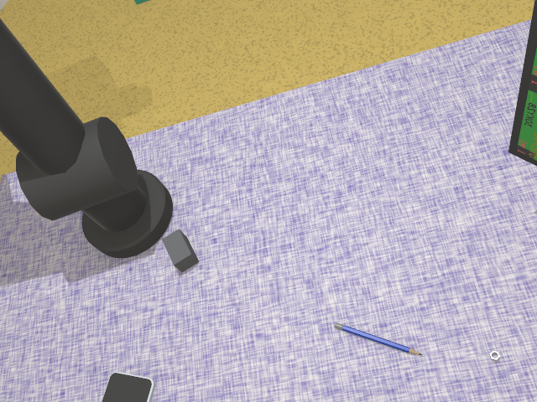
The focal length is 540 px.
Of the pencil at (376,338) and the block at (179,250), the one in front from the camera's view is the pencil.
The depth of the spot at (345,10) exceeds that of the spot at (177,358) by 59.9 inches.
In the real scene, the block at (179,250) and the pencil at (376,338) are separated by 11.8 inches, point to point.
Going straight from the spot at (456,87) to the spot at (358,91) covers 5.8 inches.
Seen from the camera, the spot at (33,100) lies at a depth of 24.6 inches.
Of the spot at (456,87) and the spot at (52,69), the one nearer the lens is the spot at (456,87).
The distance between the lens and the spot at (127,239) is 32.0 inches.
